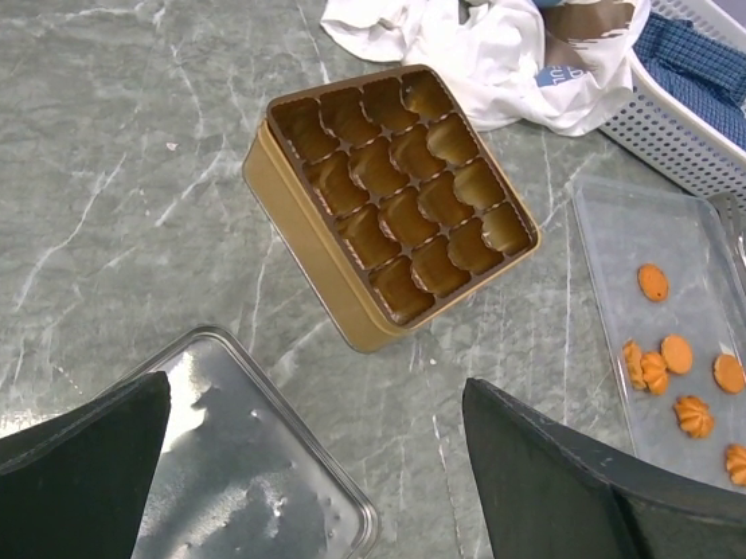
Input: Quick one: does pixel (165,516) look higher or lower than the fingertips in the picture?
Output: lower
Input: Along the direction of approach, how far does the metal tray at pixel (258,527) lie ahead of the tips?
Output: 3.0 cm
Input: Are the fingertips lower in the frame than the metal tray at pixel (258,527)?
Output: nope
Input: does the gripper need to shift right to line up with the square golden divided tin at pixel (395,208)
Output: yep
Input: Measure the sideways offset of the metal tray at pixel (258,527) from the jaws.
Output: left: 4.3 cm
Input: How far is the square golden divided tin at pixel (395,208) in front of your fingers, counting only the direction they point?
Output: 24.1 cm
